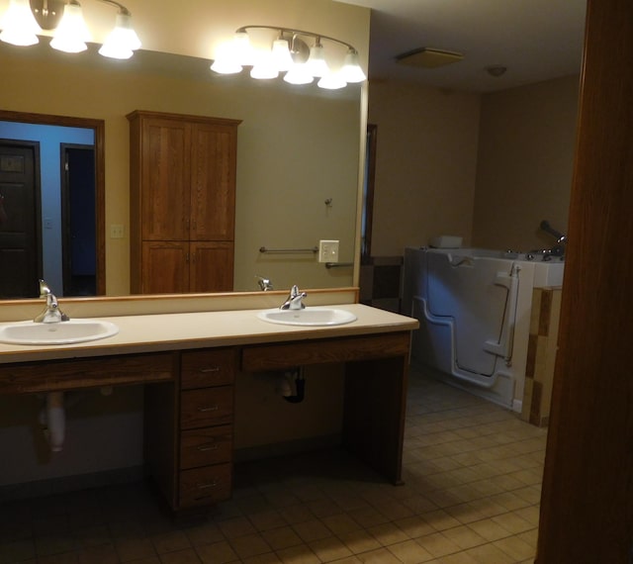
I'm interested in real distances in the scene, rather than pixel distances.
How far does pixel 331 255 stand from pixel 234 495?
1.21m

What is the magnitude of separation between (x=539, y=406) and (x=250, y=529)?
6.43 feet

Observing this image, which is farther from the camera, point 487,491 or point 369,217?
point 369,217

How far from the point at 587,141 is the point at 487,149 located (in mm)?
4078

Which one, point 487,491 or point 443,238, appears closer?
point 487,491

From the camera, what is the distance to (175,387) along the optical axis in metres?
2.04

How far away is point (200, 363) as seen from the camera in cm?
205

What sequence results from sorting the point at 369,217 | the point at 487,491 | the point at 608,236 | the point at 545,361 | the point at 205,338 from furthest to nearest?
the point at 369,217 → the point at 545,361 → the point at 487,491 → the point at 205,338 → the point at 608,236

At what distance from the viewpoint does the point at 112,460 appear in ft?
8.09

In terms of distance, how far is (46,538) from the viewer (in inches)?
81.1

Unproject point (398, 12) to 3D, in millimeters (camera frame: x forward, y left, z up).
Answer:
(2809, -400, 1321)

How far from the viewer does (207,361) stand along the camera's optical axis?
2.06 m

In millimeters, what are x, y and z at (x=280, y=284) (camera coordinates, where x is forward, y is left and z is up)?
(2742, 173, -12)

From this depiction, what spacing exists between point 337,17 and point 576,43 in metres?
1.46

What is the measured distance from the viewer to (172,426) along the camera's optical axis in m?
2.07

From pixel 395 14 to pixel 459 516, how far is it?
2.34 meters

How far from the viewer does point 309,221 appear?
2.82m

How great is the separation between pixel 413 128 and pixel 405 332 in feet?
8.23

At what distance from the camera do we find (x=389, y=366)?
2598 millimetres

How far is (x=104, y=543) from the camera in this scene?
2053 millimetres

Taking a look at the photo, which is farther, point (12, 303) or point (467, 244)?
point (467, 244)

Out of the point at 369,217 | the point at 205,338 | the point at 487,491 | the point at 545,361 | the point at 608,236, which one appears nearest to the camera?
the point at 608,236

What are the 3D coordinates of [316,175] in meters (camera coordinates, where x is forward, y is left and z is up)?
(2.81, 0.00, 0.52)
